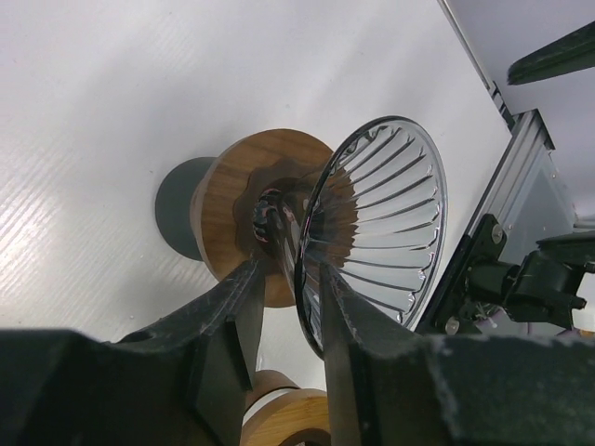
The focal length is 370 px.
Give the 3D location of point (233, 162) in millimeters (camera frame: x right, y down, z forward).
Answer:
(-34, -32, 183)

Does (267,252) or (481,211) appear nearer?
(267,252)

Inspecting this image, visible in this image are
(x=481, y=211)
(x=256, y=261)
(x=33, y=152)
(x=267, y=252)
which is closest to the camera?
(x=256, y=261)

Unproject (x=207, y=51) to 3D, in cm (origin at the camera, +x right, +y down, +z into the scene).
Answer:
(-8.1, -15.0, 31.1)

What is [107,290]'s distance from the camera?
28.5 centimetres

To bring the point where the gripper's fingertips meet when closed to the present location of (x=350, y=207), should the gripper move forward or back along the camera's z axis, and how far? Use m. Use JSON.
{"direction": "forward", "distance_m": 0.051}

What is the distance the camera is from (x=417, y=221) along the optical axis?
199 mm

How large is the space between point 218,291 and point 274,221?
0.08m

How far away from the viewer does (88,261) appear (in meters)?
0.28

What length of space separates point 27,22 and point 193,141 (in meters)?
0.13

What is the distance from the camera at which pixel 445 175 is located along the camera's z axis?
0.49 metres

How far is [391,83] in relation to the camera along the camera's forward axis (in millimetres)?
427

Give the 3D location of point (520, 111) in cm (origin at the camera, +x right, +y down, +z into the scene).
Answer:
(37.0, -19.5, 60.9)

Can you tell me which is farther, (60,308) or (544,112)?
(544,112)

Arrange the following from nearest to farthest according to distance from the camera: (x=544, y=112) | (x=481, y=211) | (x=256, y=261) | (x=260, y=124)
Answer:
(x=256, y=261) → (x=260, y=124) → (x=481, y=211) → (x=544, y=112)

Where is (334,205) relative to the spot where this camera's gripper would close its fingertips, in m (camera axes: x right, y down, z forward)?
(0.022, -0.027, 0.050)

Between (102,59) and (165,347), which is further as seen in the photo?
(102,59)

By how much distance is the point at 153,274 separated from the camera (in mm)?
303

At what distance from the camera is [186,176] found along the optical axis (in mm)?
308

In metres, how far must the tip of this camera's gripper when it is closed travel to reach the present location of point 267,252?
0.05

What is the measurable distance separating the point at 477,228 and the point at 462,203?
0.05 meters

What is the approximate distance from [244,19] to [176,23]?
6.3 centimetres

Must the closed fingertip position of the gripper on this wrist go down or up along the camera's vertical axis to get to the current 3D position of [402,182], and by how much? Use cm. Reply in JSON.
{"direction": "up", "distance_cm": 3.9}

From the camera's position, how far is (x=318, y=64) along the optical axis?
37.1cm

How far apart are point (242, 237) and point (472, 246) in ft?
1.45

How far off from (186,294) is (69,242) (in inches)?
3.94

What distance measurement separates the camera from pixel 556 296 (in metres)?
0.41
